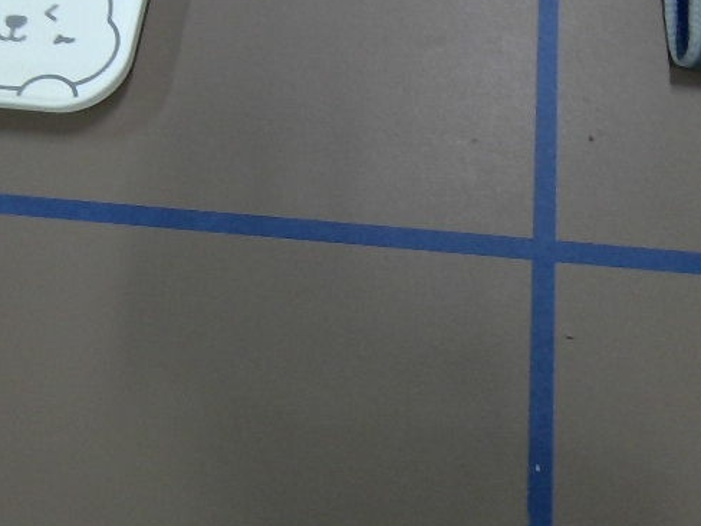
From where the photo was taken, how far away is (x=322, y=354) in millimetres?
293

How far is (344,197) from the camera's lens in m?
0.311

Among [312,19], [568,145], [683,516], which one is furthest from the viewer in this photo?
[312,19]

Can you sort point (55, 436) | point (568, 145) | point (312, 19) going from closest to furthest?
point (55, 436), point (568, 145), point (312, 19)

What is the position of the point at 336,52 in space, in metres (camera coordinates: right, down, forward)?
(-0.007, -0.106, 0.331)

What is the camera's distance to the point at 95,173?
0.320 metres

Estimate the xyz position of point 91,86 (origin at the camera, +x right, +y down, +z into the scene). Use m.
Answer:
(-0.130, -0.089, 0.329)

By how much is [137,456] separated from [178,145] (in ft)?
0.472

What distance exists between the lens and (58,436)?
289 mm

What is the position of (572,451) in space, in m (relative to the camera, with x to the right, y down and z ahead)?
(0.091, 0.077, 0.277)

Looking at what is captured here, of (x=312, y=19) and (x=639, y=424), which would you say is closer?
(x=639, y=424)

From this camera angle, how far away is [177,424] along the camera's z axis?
288 mm

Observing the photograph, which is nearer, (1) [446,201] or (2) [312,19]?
(1) [446,201]

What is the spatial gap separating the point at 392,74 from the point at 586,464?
0.198 metres

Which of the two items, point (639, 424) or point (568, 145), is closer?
point (639, 424)

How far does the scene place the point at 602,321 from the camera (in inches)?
11.41

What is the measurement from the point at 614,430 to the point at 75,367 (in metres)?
0.233

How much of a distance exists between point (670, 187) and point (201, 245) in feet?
0.712

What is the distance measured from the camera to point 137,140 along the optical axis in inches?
12.74

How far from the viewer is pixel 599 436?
0.912 feet

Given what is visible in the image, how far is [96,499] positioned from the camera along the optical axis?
28.2 cm

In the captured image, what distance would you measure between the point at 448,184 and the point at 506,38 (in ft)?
0.276

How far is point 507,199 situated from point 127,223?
7.03 inches
